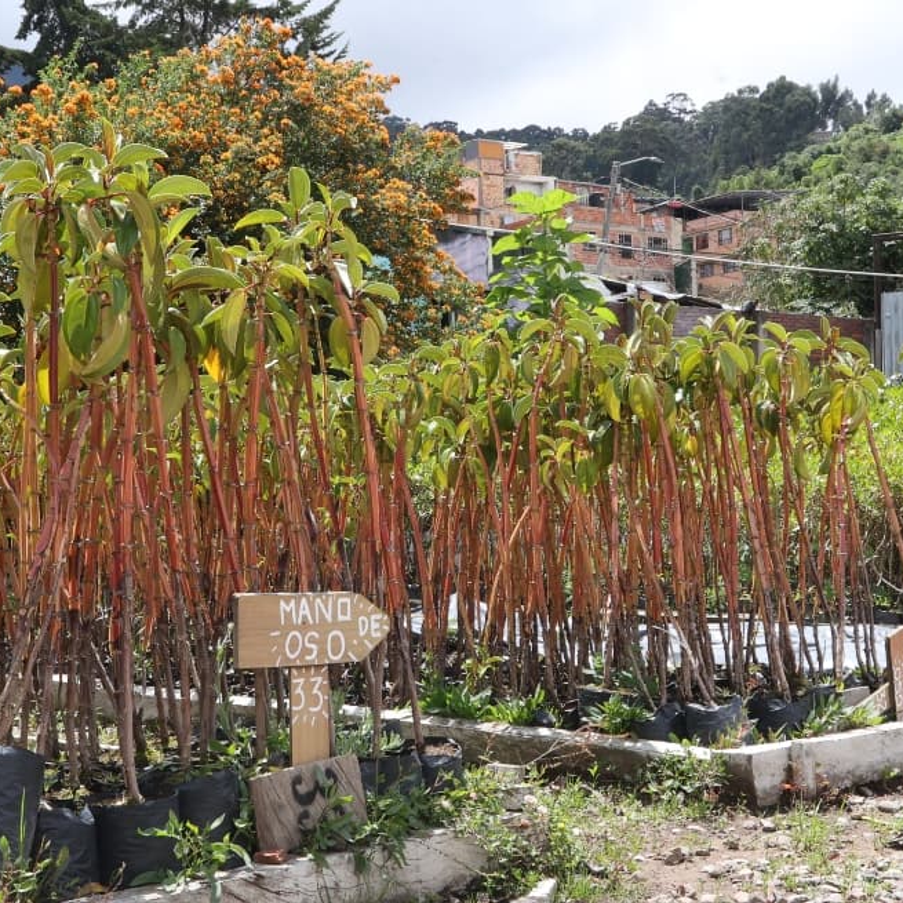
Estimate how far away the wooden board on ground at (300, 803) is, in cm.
290.2
